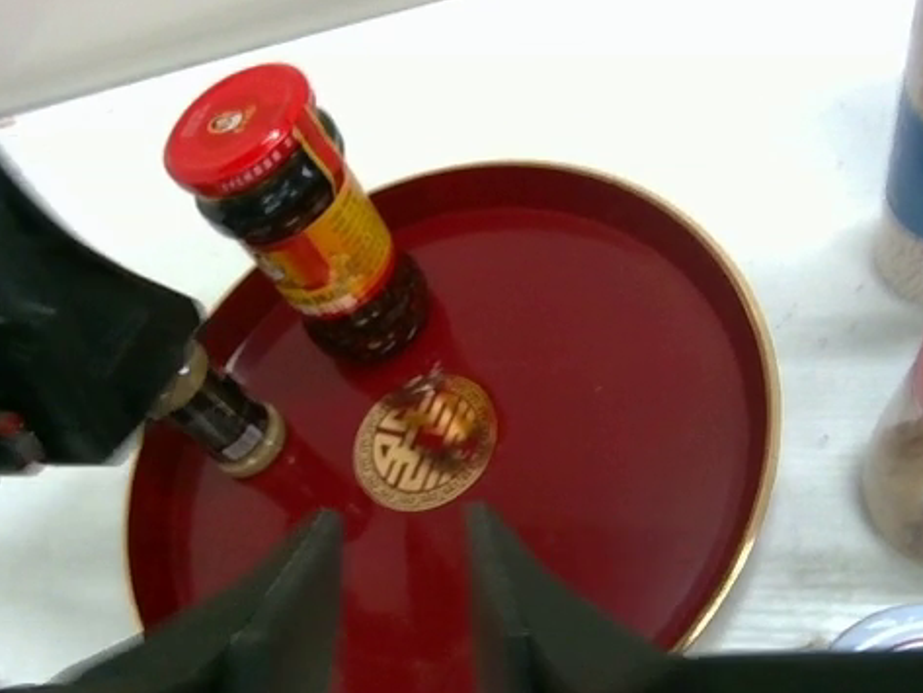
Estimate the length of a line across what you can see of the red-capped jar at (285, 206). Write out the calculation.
Physical size ≈ 13.8 cm
Edges: (214, 87), (375, 357)
Size in pixels = √((375 − 214)² + (357 − 87)²) = 314 px
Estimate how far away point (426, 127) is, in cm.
47.3
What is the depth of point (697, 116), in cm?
39.6
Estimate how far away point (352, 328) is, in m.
0.364
